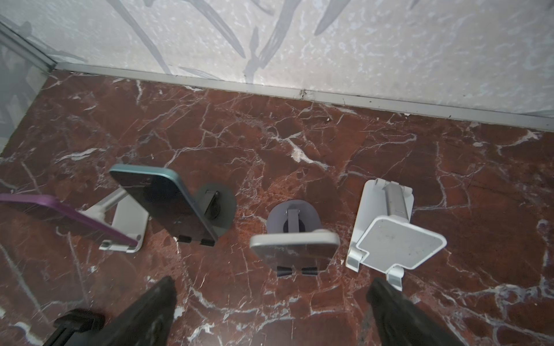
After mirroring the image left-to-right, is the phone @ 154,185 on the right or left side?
right
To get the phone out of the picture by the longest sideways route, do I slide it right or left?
right
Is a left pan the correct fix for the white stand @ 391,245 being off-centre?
no
